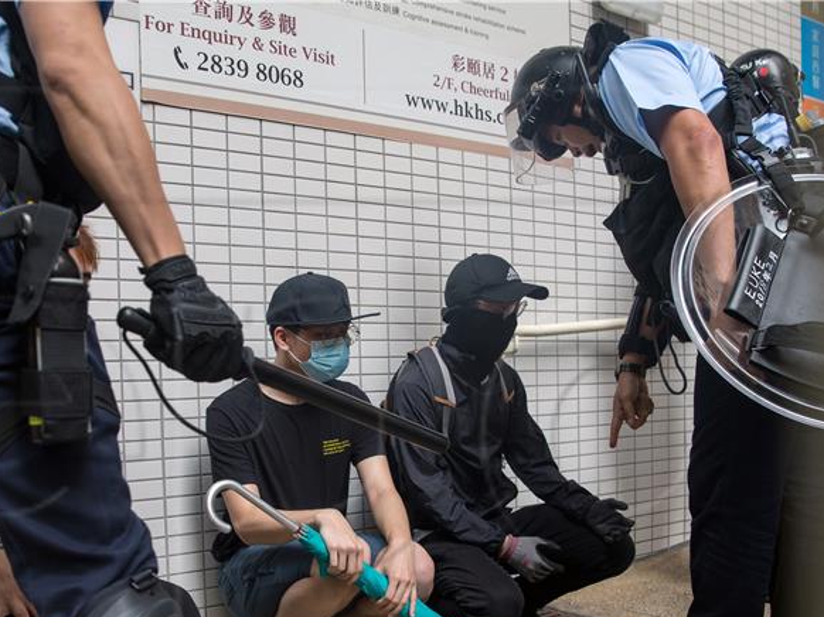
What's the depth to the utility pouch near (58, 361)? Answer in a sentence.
The image puts the utility pouch near (58, 361) at a depth of 129 centimetres.
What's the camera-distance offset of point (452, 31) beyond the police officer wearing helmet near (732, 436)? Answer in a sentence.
Measured from the camera, point (452, 31) sits behind the police officer wearing helmet near (732, 436) by 83 centimetres.
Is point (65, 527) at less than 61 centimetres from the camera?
no
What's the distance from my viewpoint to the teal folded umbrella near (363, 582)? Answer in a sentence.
The teal folded umbrella near (363, 582) lies at roughly 219 centimetres from the camera.
